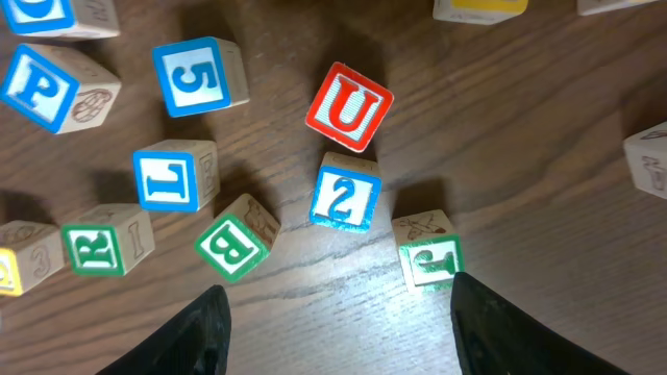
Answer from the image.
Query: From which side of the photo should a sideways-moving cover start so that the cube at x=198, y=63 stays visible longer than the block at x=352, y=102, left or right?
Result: right
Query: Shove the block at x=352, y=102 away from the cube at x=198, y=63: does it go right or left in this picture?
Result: right
